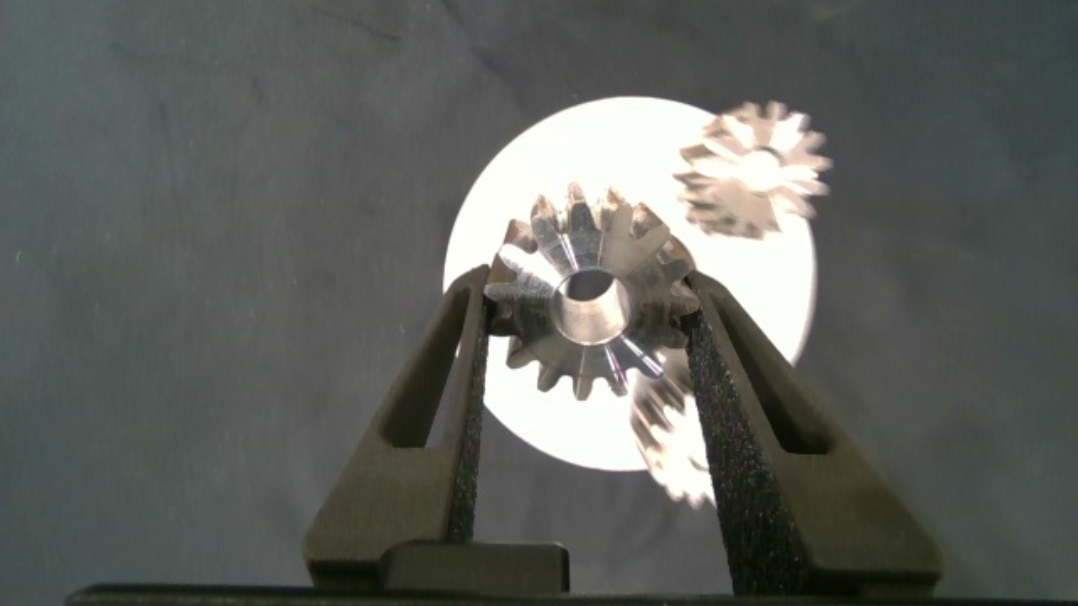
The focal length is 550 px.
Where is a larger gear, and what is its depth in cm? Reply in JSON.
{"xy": [624, 305], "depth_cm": 11.1}
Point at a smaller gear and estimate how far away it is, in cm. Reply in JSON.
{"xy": [753, 170], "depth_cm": 16.8}
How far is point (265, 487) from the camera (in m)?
0.21
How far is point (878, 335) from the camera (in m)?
0.22
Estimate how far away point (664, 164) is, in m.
0.19
